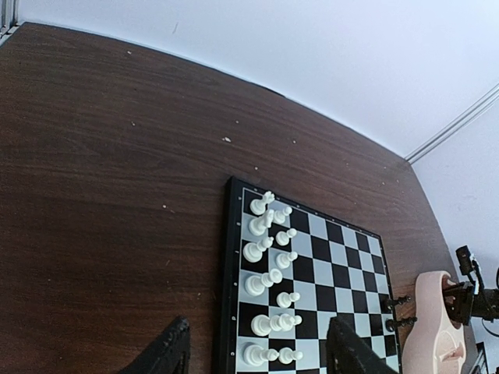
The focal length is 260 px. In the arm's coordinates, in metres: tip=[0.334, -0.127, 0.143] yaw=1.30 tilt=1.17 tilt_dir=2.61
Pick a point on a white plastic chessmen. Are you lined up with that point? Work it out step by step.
White plastic chessmen: at (257, 284)
Where the gripper would land if lowered vertically: (173, 346)
Error right in the image: about 0.063 m
Error up in the image: about 0.063 m
Image right, in the arm's axes = (cos(yaw), sin(yaw)) = (cos(1.30), sin(1.30)) = (0.267, 0.964)
Image up, in the arm's axes = (-sin(yaw), cos(yaw)) = (-0.964, 0.267)
Move = error right * image right + error up * image up = 0.063 * (0.267, 0.964) + 0.063 * (-0.964, 0.267) = (-0.044, 0.078) m
New position = tip + move = (0.334, -0.127) + (-0.044, 0.078) = (0.290, -0.049) m
Distance to move = sqrt((-0.044)^2 + 0.078^2) = 0.090 m
Lined up (within 0.02 m)? 0.090 >= 0.02, so no
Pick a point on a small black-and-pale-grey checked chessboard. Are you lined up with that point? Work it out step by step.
Small black-and-pale-grey checked chessboard: at (338, 274)
Where the gripper would land if lowered vertically: (173, 346)
Error right in the image: about 0.187 m
Error up in the image: about 0.099 m
Image right, in the arm's axes = (cos(yaw), sin(yaw)) = (cos(1.30), sin(1.30)) = (0.267, 0.964)
Image up, in the arm's axes = (-sin(yaw), cos(yaw)) = (-0.964, 0.267)
Move = error right * image right + error up * image up = 0.187 * (0.267, 0.964) + 0.099 * (-0.964, 0.267) = (-0.046, 0.207) m
New position = tip + move = (0.334, -0.127) + (-0.046, 0.207) = (0.288, 0.080) m
Distance to move = sqrt((-0.046)^2 + 0.207^2) = 0.212 m
Lined up (within 0.02 m)? 0.212 >= 0.02, so no
